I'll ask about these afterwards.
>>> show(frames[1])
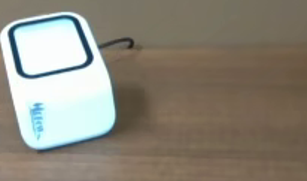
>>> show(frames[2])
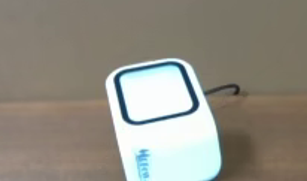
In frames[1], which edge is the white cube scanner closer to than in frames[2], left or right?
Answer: left
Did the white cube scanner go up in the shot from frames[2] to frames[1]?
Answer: yes
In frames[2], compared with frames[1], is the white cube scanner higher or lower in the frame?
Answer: lower
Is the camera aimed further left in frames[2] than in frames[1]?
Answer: yes
